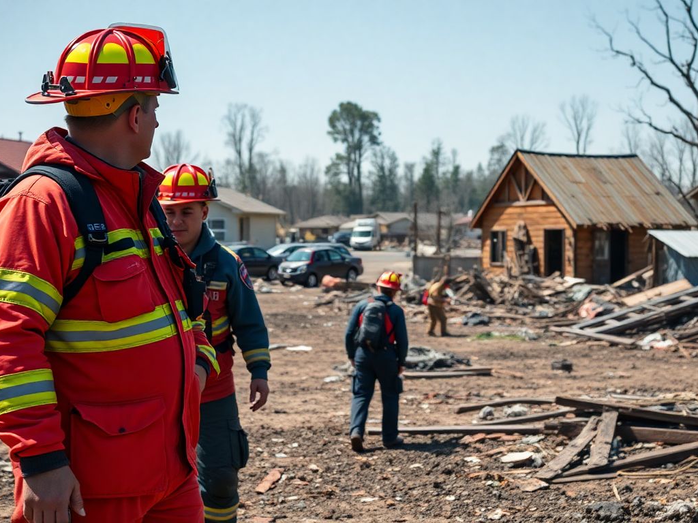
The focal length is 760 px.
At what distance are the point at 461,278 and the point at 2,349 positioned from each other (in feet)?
73.1

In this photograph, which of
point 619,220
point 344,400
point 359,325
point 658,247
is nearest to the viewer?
point 359,325

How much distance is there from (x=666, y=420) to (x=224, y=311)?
4628 millimetres

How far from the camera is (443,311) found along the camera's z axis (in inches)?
653

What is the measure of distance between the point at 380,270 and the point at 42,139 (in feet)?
126

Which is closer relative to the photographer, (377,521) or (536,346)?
(377,521)

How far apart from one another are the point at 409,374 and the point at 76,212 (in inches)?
375

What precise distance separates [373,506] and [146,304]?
12.7 feet

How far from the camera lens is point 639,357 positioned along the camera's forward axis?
44.8 ft

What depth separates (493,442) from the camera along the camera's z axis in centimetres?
736

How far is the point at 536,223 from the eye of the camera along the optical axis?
27834 mm

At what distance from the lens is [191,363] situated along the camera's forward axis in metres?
2.58

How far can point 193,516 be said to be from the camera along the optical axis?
262 centimetres

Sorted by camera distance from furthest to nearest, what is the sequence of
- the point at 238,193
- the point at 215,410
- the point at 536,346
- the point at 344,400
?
the point at 238,193 > the point at 536,346 > the point at 344,400 > the point at 215,410

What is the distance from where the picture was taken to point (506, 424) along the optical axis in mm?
7775

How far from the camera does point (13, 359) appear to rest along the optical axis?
2038mm

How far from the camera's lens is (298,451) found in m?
7.29

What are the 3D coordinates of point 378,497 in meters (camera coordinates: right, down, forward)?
(0.24, 1.87, 5.98)

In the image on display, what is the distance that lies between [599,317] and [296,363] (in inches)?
311

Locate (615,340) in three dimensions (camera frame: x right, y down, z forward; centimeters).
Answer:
(544, 161, 1528)

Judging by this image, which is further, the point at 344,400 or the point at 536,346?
the point at 536,346

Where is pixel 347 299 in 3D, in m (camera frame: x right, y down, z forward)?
(-0.03, 1.18, 23.47)
